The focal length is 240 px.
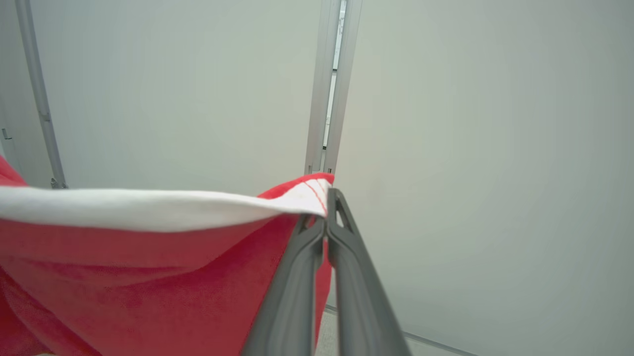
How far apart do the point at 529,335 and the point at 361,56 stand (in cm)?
63.1

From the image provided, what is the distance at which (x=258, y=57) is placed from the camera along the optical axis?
18.11 inches

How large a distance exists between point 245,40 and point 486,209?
1.710ft

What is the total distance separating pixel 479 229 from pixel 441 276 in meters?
0.13

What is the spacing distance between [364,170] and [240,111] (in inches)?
11.05

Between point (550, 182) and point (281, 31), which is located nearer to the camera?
point (550, 182)

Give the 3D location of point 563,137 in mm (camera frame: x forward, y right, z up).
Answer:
(337, 355, 59)

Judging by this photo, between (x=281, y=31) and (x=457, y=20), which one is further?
(x=281, y=31)

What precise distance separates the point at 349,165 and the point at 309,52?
0.21 meters

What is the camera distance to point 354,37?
15.58 inches

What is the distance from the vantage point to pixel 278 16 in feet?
1.40

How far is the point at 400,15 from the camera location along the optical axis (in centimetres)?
36.1

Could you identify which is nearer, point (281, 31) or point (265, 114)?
point (281, 31)

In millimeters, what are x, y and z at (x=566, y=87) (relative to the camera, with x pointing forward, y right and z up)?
(323, 347, 127)

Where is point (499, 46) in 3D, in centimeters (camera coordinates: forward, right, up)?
(33.2, 25.5, 18.5)

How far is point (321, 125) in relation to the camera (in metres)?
0.46

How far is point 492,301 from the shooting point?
1.518 feet

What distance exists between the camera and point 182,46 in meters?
0.50

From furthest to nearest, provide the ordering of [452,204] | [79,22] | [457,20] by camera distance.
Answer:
[79,22], [452,204], [457,20]

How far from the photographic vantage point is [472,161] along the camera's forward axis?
382 mm

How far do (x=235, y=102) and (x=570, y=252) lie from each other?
2.165ft

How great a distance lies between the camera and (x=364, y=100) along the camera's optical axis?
16.42 inches

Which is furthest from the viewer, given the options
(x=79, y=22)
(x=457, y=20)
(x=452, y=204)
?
(x=79, y=22)
